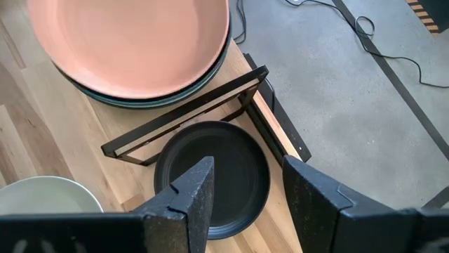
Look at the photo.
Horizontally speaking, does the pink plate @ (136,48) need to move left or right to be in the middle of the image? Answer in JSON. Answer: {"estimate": "right"}
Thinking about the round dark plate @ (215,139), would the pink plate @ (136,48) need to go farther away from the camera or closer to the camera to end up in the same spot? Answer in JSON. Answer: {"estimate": "farther"}
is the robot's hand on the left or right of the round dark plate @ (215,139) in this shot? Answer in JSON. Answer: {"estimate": "right"}
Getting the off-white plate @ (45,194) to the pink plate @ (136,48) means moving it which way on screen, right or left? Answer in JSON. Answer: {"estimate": "right"}
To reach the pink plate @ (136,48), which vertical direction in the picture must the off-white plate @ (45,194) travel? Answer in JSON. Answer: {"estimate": "up"}
